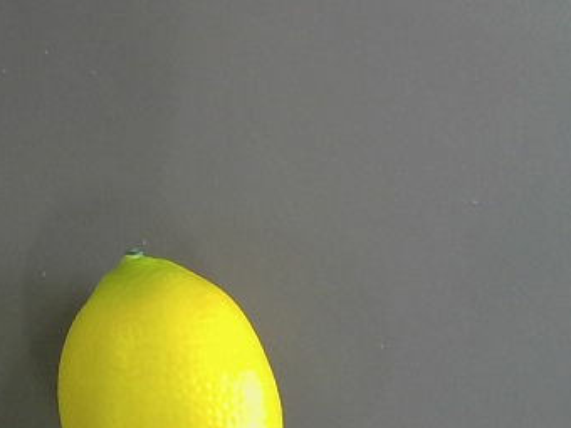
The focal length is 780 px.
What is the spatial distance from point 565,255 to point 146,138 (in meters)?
0.161

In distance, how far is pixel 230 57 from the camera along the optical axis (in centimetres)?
28.2

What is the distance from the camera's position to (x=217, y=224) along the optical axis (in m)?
0.283

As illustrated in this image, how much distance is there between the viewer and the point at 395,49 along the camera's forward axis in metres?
0.292

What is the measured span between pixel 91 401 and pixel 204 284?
5.0cm

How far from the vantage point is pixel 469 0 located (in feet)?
0.973

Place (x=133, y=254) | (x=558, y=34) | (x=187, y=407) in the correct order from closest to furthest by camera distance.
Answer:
(x=187, y=407) → (x=133, y=254) → (x=558, y=34)

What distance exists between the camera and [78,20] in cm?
27.2

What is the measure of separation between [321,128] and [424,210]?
0.159ft

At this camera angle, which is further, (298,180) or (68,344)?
(298,180)

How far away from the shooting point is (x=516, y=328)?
30.2 cm

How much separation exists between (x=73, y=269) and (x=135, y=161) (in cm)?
4.4

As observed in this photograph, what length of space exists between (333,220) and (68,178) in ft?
0.319

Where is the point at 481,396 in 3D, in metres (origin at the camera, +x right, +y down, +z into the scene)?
(0.071, 0.066, 0.301)

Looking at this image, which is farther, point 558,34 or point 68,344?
point 558,34

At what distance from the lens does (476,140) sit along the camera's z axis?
0.298m

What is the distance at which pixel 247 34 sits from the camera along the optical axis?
0.283 meters

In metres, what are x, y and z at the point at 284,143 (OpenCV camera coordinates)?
(0.000, -0.026, 0.286)

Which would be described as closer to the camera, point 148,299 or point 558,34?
point 148,299

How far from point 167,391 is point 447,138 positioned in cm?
14.3

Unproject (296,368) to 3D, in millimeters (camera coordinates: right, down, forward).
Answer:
(4, 55, 289)

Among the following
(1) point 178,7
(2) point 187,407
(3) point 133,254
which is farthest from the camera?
(1) point 178,7

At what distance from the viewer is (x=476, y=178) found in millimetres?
299
